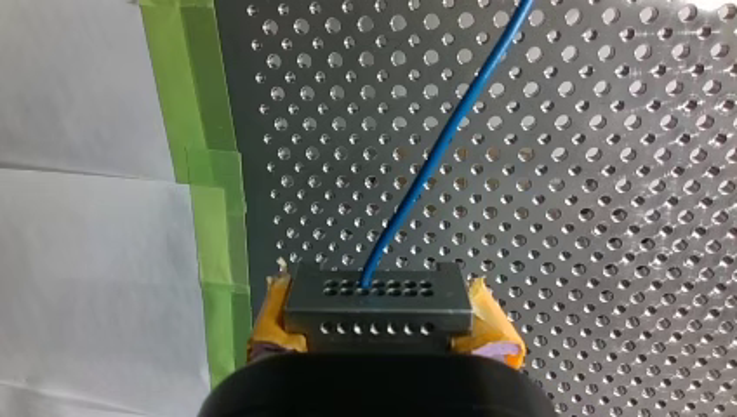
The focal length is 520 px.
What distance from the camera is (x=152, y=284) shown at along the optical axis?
1.401 ft

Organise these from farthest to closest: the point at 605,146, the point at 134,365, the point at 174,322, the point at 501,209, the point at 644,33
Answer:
the point at 134,365
the point at 174,322
the point at 501,209
the point at 605,146
the point at 644,33

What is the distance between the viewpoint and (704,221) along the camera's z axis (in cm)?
33.1

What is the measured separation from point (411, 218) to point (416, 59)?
0.345ft

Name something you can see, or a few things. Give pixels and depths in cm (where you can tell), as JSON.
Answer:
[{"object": "perforated bench", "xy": [609, 216], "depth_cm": 33.9}, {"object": "connector", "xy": [378, 301]}]

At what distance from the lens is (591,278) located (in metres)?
0.363

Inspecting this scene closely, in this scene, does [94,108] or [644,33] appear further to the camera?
[94,108]

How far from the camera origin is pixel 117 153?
38.0 centimetres

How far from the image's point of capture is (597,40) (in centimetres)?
30.1

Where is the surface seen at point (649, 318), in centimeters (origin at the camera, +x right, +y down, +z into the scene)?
(19.3, 6.6, 36.4)

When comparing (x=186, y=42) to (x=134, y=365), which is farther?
(x=134, y=365)

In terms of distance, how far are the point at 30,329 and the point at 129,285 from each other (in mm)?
135

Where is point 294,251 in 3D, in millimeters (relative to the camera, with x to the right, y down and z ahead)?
(-56, 21, 387)

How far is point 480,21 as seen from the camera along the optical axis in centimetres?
30.6

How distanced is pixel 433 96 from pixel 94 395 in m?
0.428

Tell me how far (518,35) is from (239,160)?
199 millimetres

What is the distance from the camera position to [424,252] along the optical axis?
0.371m

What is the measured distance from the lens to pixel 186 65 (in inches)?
13.56
